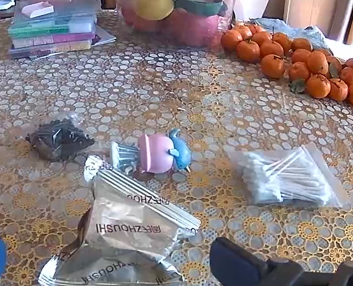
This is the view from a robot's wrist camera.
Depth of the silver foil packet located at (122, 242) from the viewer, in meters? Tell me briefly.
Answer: Measured from the camera, the silver foil packet located at (122, 242) is 0.200 m away.
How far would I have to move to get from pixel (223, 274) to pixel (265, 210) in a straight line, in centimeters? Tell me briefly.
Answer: The actual distance between pixel (223, 274) and pixel (265, 210) is close to 17.6 cm.
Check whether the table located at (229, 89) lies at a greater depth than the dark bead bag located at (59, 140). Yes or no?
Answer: yes
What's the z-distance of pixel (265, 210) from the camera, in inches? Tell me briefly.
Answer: Relative to the camera, pixel (265, 210) sits at a depth of 11.0 in.
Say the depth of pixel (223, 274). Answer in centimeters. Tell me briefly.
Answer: The camera sees pixel (223, 274) at a depth of 11.3 cm.
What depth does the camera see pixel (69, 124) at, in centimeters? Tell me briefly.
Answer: From the lens, pixel (69, 124) is about 32.0 cm away.
